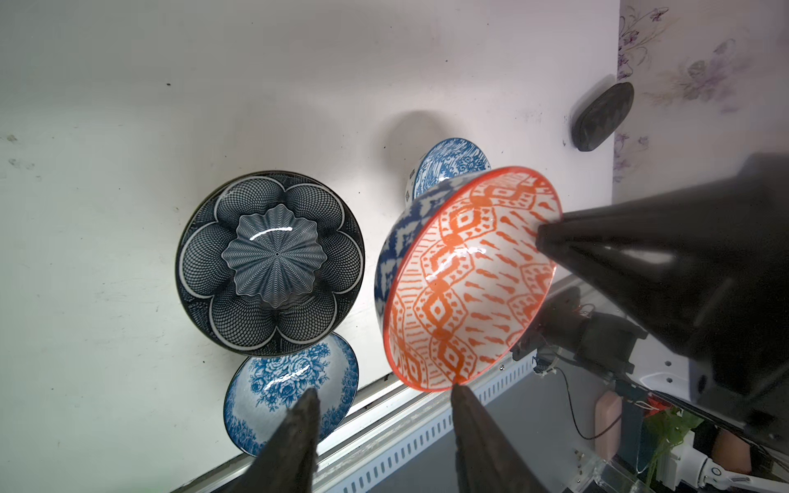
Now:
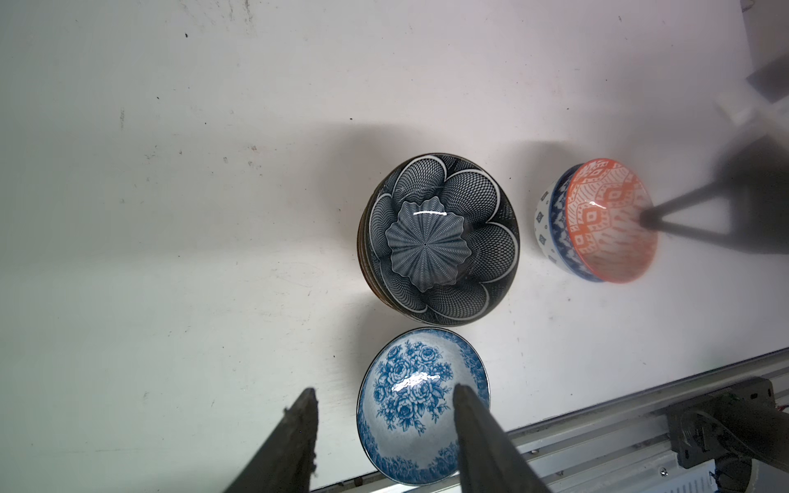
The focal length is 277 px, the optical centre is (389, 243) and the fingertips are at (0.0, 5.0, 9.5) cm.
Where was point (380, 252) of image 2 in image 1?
[214, 280]
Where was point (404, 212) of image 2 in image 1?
[245, 226]
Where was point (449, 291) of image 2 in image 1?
[305, 302]
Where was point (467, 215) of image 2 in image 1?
[318, 220]
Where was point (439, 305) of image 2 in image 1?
[288, 324]
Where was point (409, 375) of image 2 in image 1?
[289, 360]
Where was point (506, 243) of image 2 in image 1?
[354, 255]
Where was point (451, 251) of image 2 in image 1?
[307, 256]
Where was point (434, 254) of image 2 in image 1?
[289, 262]
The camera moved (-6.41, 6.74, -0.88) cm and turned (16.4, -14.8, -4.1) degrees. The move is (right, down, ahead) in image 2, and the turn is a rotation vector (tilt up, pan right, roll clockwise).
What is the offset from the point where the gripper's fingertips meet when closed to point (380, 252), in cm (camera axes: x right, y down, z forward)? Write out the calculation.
Same point in image 1: (214, 280)
Lens distortion: small
Corrected for the turn = (214, 280) rotated by (-16.4, 14.8, 4.1) degrees = (289, 347)
Disparity in y = 347 - 252 = 95 px
Pixels from centre = 347 - 243 = 104 px
Depth = (focal length * move down - pixels from centre * move ahead) / disparity = (277 * 6.74 - 104 * (-0.88)) / 95 = (1866.98 - (-91.52)) / 95 = 1958.5 / 95 = 20.6 cm
Right of the camera = (x - centre x) * depth / focal length = (380 - 389) * 20.6 / 277 = -0.7 cm
Down from the camera = (y - centre y) * depth / focal length = (252 - 243) * 20.6 / 277 = 0.7 cm
Offset = (right, down, depth) - fingertips = (-0.7, 0.7, 20.6) - (0.0, 5.0, 9.5) = (-0.7, -4.3, 11.1) cm
If I closed now, would that point be between the fingertips? no
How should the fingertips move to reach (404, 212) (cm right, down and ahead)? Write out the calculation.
Same point in image 1: (245, 226)
Lens distortion: small
Corrected for the turn = (245, 226) rotated by (-16.4, 14.8, 4.1) degrees = (324, 297)
Disparity in y = 297 - 212 = 85 px
Pixels from centre = 297 - 243 = 54 px
Depth = (focal length * move down - pixels from centre * move ahead) / disparity = (277 * 6.74 - 54 * (-0.88)) / 85 = (1866.98 - (-47.52)) / 85 = 1914.5 / 85 = 22.5 cm
Right of the camera ~ 1.2 cm
Down from the camera ~ -2.3 cm
Offset = (right, down, depth) - fingertips = (1.2, -2.3, 22.5) - (0.0, 5.0, 9.5) = (1.2, -7.3, 13.0) cm
If I closed now, would that point be between the fingertips? no
